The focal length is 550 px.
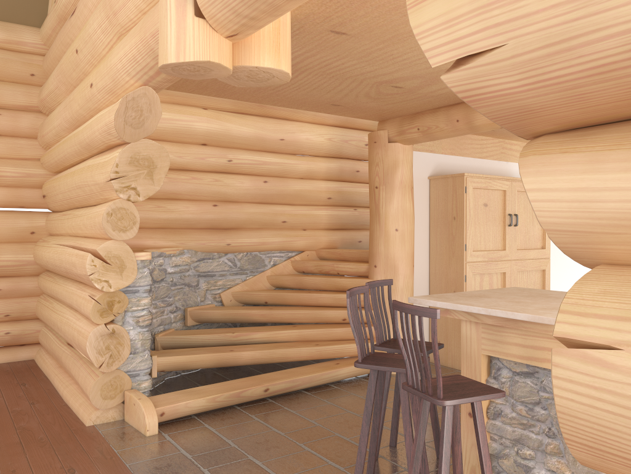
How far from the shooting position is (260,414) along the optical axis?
508 cm

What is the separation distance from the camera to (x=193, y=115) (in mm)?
6477

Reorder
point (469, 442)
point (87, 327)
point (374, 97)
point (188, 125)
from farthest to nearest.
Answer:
1. point (188, 125)
2. point (374, 97)
3. point (87, 327)
4. point (469, 442)

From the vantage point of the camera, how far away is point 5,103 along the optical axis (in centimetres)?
701

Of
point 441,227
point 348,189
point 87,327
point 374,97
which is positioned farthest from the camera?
point 348,189

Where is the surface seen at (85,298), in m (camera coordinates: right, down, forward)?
(-2.12, 0.56, 5.02)

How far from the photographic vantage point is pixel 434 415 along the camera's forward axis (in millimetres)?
4092

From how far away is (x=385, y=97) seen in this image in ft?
18.0

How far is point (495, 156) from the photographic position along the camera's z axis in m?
7.86

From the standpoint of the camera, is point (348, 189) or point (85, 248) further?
point (348, 189)

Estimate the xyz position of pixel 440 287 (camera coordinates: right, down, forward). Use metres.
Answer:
(1.60, 0.65, 6.95)

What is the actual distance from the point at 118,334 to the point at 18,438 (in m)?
1.10

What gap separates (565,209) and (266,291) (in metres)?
5.98

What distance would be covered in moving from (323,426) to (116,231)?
2482 mm

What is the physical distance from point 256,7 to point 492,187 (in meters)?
5.03

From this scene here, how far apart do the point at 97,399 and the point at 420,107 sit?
4.30 meters

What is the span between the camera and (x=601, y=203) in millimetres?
1167

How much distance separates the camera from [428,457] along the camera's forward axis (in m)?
4.12

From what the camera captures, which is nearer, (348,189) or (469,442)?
(469,442)

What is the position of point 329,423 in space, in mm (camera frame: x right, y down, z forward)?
(129, 1650, 4854)

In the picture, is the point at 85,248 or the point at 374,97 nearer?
the point at 85,248

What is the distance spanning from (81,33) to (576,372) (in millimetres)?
5187

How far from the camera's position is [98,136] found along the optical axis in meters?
4.64
